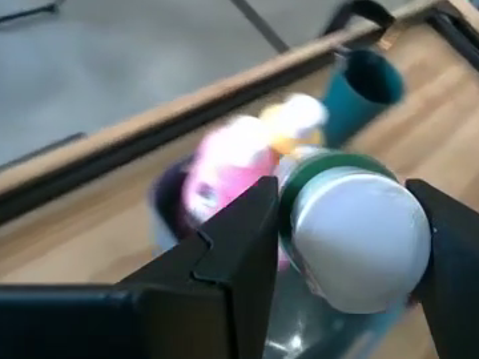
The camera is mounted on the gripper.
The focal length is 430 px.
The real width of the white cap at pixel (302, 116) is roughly 0.031 meters.
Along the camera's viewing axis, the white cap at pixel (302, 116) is 0.303 meters out.
